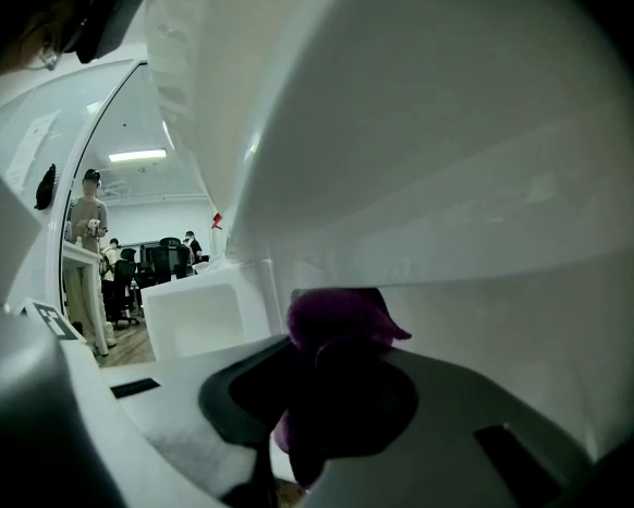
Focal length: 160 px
Q1. Compute the depth of pixel column 320, row 349 in camera coordinates. [millimetres] Format: JSON
A1. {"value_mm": 86}

Q2. Is pixel column 264, row 288 more remote from the camera than pixel column 167, row 286? Format: JSON
A2. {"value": false}

Q3. does the camera sit more than 2100 mm from pixel column 185, row 205
Format: JSON
A3. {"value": true}

Q4. please estimate depth for pixel column 267, row 317
[millimetres] Format: JSON
A4. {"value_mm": 136}

Q5. Of pixel column 189, row 194 and pixel column 175, row 169, is the latter farther from the camera? Format: JSON
A5. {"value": false}

